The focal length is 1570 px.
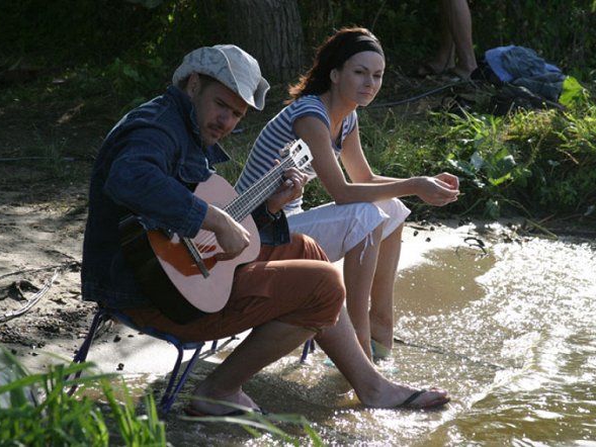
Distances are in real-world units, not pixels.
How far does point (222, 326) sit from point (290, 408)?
82cm

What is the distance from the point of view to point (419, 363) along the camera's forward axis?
7051 millimetres

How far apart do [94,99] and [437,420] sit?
34.2 feet

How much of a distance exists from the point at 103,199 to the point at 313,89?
234cm

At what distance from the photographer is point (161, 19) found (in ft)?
61.4

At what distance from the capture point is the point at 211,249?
5.35 meters

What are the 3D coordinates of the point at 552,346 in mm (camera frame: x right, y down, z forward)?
(1214, 585, 7457)

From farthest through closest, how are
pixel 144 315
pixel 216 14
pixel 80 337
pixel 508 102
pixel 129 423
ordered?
pixel 216 14
pixel 508 102
pixel 80 337
pixel 144 315
pixel 129 423

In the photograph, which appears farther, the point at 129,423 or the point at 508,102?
the point at 508,102

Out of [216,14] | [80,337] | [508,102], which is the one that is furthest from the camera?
[216,14]

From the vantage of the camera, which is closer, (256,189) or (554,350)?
(256,189)

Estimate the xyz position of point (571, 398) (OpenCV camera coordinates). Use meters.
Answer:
(1.11, 0.71, 6.37)

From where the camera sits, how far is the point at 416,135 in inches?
501

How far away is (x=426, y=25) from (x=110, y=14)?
4.36 metres

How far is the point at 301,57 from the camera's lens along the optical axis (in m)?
15.6

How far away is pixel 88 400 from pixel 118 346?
3.33 meters

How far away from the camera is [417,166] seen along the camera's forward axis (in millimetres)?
11830

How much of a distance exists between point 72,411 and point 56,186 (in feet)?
25.9

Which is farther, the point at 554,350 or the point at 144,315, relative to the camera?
the point at 554,350

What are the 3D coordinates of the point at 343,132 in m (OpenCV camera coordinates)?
(0.21, -0.42, 7.33)

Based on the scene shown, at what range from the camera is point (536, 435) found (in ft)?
18.7

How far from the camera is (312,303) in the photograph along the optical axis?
211 inches

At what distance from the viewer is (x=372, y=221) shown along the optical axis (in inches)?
259
